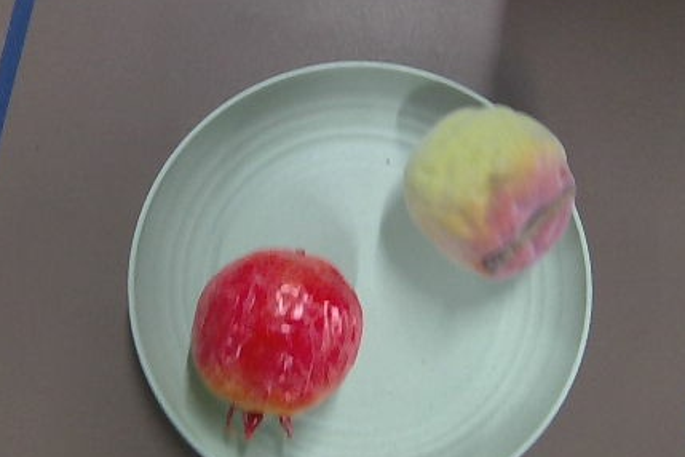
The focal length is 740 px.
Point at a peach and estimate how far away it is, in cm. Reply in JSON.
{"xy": [487, 178], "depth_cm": 33.6}
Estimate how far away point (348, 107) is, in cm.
38.8
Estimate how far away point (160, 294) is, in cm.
36.9
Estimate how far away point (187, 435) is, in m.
0.356
